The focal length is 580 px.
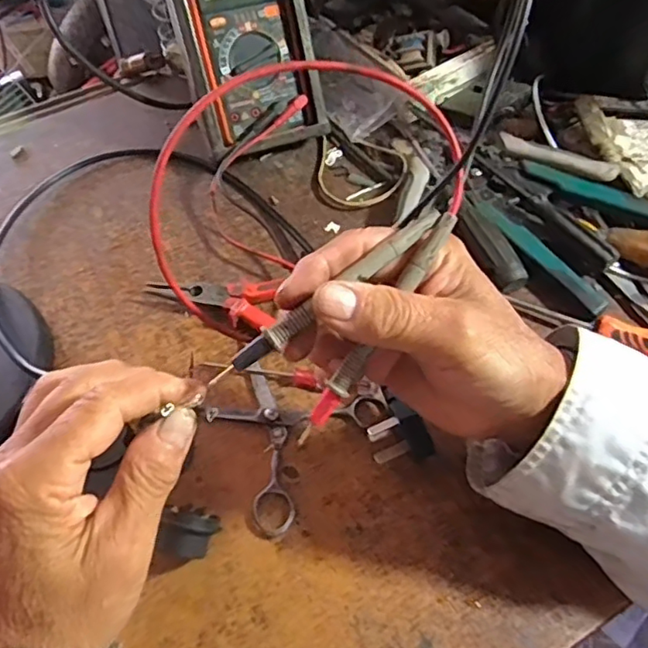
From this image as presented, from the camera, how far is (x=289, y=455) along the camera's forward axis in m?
0.370

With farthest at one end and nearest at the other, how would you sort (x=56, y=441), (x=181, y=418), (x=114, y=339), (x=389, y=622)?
(x=114, y=339) > (x=389, y=622) > (x=181, y=418) > (x=56, y=441)

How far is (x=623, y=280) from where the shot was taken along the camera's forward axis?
1.465 ft

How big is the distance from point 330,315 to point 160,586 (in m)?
0.198

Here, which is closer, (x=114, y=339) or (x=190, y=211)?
(x=114, y=339)

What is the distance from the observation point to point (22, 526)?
214 mm

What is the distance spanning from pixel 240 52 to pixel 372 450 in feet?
1.118

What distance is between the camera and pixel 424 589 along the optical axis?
0.332 meters

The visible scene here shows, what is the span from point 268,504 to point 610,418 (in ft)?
0.630

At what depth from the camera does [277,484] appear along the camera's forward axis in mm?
358

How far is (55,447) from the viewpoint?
22.2 centimetres

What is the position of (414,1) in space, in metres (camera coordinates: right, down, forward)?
(0.088, -0.318, 0.571)

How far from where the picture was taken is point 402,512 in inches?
13.99

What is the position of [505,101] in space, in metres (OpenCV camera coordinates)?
(0.159, -0.196, 0.518)

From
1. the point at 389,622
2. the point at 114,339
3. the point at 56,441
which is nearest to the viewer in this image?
the point at 56,441

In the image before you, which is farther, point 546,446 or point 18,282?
point 18,282

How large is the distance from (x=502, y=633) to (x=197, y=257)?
0.325 metres

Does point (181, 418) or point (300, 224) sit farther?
point (300, 224)

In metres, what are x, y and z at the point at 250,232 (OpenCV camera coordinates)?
(-0.061, -0.076, 0.476)

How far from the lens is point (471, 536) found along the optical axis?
1.141 feet

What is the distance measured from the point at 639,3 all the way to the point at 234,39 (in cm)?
32.5

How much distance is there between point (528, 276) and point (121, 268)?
30.7 cm

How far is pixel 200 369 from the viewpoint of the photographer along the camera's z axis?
15.91 inches
